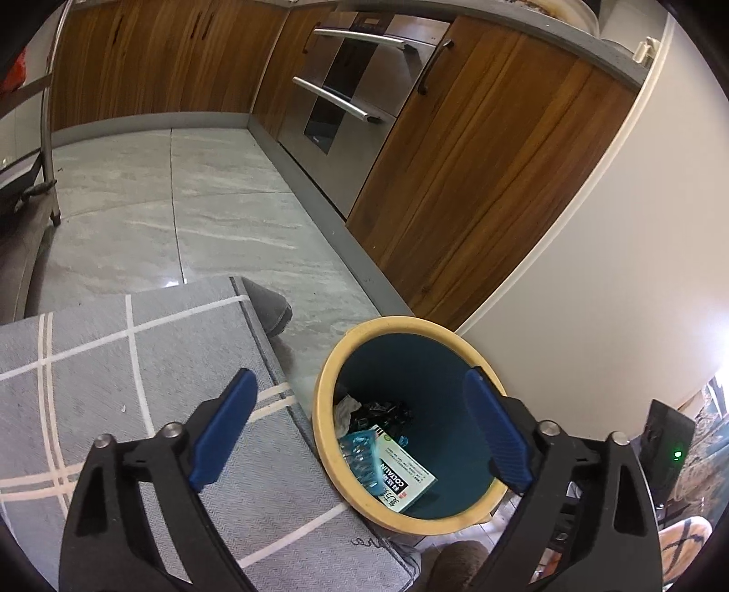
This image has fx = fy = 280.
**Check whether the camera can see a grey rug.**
yes

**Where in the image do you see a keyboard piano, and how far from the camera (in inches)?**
This photo doesn't show any keyboard piano.

